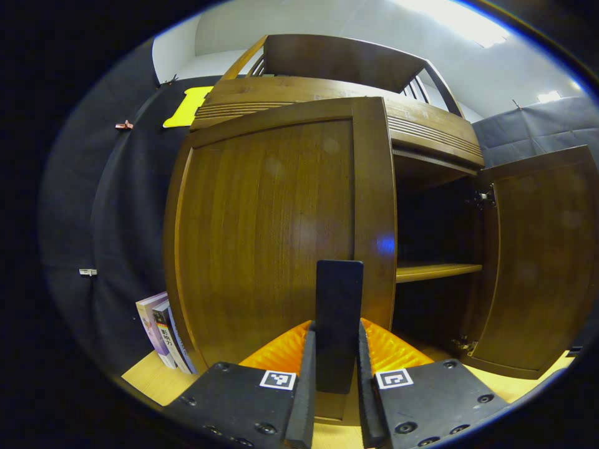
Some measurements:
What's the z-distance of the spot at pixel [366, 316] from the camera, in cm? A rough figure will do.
14 centimeters
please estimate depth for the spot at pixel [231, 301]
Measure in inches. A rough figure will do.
7 inches
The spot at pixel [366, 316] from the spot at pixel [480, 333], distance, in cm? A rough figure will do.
37 centimeters
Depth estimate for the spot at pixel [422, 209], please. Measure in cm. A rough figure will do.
51 centimeters
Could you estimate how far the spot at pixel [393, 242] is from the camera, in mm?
148 millimeters
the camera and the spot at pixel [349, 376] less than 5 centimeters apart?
No
